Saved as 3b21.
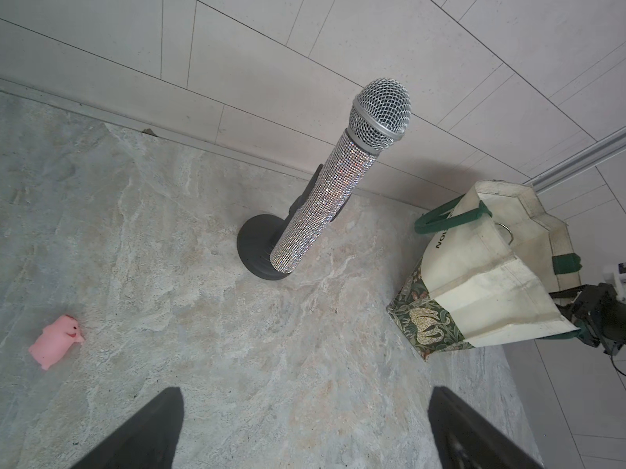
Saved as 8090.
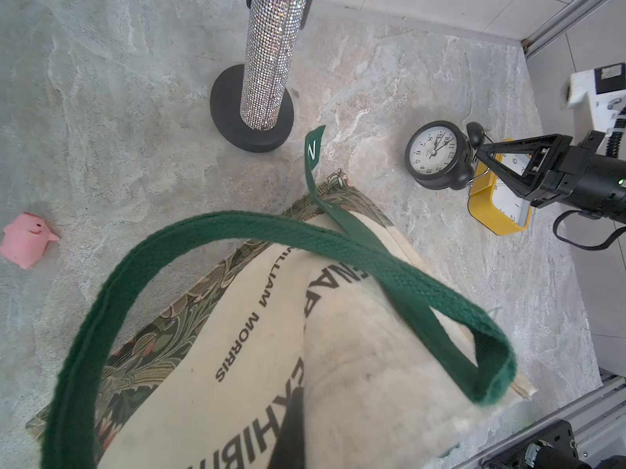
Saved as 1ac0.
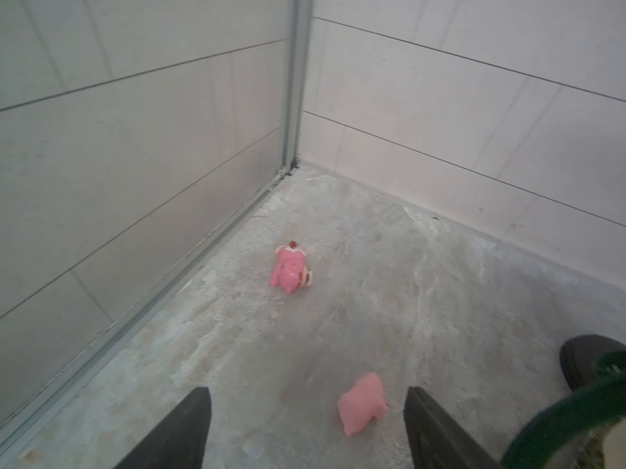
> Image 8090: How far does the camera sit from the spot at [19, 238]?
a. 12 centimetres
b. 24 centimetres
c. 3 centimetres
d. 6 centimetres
b
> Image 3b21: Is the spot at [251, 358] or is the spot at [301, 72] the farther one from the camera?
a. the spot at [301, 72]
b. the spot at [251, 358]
a
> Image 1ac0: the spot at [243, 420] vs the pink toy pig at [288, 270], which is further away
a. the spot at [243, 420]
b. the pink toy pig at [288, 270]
b
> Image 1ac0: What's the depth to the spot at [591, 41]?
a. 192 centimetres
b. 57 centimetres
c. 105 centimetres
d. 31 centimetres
d
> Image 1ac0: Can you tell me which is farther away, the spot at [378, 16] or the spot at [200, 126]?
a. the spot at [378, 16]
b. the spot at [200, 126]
a
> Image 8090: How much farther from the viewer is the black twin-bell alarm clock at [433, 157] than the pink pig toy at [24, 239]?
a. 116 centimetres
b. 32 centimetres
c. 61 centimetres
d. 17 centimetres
d
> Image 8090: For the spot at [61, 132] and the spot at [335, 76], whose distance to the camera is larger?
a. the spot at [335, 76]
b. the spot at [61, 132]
a
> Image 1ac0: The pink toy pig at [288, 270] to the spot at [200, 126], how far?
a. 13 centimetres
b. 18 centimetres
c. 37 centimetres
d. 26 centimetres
b
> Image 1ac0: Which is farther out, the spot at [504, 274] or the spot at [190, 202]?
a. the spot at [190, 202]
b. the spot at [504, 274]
b
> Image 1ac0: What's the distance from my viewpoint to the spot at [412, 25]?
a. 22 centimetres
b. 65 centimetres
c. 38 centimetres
c
